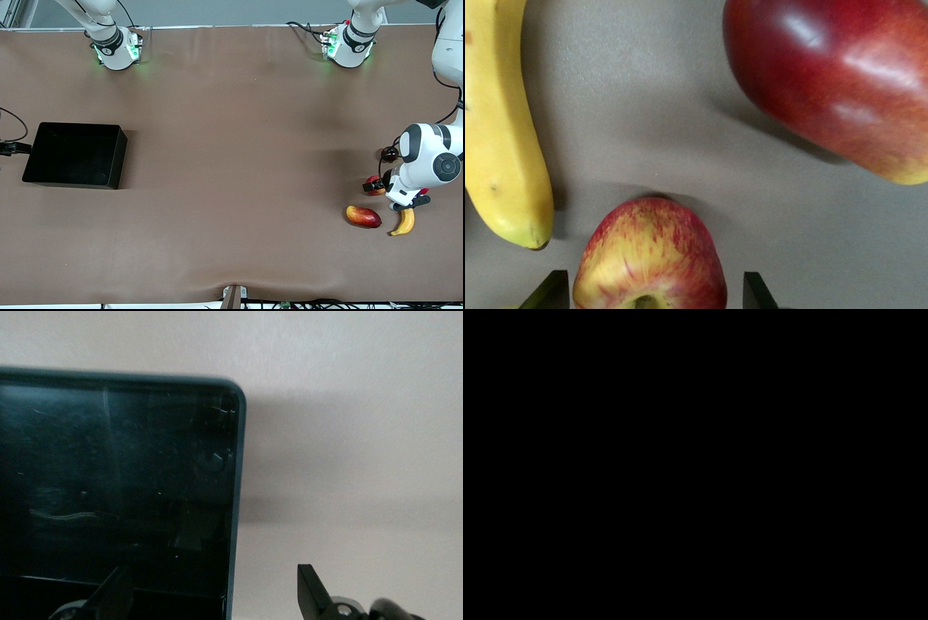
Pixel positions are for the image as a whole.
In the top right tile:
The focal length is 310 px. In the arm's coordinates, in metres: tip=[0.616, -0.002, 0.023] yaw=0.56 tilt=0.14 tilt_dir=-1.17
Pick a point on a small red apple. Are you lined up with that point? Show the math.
Small red apple: at (649, 279)
Going straight down, the gripper lands at: (655, 289)
Error right in the picture: about 0.002 m
Error up in the picture: about 0.029 m
Picture right, in the arm's axes = (cos(yaw), sin(yaw)) = (cos(0.56), sin(0.56)) = (0.847, 0.531)
Picture up, in the arm's axes = (-sin(yaw), cos(yaw)) = (-0.531, 0.847)
Move = error right * picture right + error up * picture up = 0.002 * (0.847, 0.531) + 0.029 * (-0.531, 0.847) = (-0.014, 0.026) m
Goal = tip + move = (0.616, -0.002) + (-0.014, 0.026) = (0.602, 0.024) m
Distance to move = sqrt((-0.014)^2 + 0.026^2) = 0.030 m
Lined up (within 0.02 m)? 0.030 >= 0.02, so no
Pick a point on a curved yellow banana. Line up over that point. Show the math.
Curved yellow banana: at (487, 109)
Going straight down, the gripper lands at: (655, 289)
Error right in the picture: about -0.068 m
Error up in the picture: about 0.096 m
Picture right, in the arm's axes = (cos(yaw), sin(yaw)) = (cos(0.56), sin(0.56)) = (0.847, 0.531)
Picture up, in the arm's axes = (-sin(yaw), cos(yaw)) = (-0.531, 0.847)
Move = error right * picture right + error up * picture up = -0.068 * (0.847, 0.531) + 0.096 * (-0.531, 0.847) = (-0.109, 0.045) m
Goal = tip + move = (0.616, -0.002) + (-0.109, 0.045) = (0.507, 0.043) m
Distance to move = sqrt((-0.109)^2 + 0.045^2) = 0.118 m
Lined up before the move (within 0.02 m)? 0.118 >= 0.02, so no
